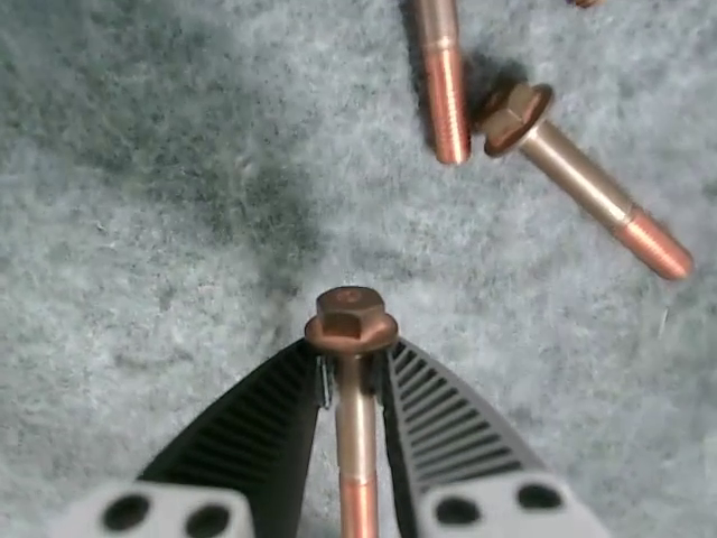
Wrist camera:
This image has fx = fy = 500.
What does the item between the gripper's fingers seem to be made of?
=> Metal
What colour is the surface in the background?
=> Mottled grey
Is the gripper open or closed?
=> The gripper is closed around an object.
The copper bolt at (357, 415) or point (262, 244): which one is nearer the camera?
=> copper bolt at (357, 415)
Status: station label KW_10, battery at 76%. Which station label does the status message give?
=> KW_10
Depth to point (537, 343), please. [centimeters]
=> 15.6
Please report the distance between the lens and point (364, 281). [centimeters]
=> 14.9
